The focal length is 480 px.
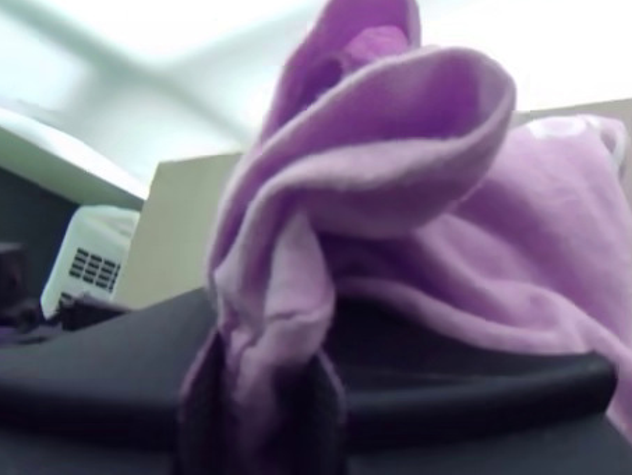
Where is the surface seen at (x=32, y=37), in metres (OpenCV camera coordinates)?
(-0.442, -0.303, 0.607)

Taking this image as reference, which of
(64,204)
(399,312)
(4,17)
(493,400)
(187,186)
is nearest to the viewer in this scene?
(493,400)

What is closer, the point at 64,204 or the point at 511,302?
the point at 511,302

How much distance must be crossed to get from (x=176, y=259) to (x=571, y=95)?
59.9 centimetres

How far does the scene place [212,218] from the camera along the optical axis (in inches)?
28.02

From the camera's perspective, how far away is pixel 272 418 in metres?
0.068

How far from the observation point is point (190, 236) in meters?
0.734

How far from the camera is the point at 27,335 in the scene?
296mm

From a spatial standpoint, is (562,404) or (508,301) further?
(508,301)

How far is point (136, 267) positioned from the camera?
82.0 centimetres

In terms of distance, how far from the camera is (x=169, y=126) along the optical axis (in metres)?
0.853

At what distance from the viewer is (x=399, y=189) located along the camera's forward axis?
66 millimetres

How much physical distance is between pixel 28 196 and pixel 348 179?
179.3cm

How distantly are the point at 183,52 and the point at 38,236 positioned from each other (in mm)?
1294

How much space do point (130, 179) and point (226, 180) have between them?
64.7 centimetres

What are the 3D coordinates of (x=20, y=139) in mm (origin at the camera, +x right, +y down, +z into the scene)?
(-782, -240, 1078)

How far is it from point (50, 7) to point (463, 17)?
1.752 feet

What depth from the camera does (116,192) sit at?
4.374 ft

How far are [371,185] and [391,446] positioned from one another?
3.6 centimetres

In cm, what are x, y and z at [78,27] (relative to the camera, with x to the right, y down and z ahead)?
(-33.4, -29.1, 57.0)

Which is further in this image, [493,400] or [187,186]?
[187,186]

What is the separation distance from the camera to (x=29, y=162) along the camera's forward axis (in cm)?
129.4

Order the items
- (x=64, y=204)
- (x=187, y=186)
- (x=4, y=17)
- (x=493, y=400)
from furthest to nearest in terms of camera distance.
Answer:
1. (x=64, y=204)
2. (x=187, y=186)
3. (x=4, y=17)
4. (x=493, y=400)
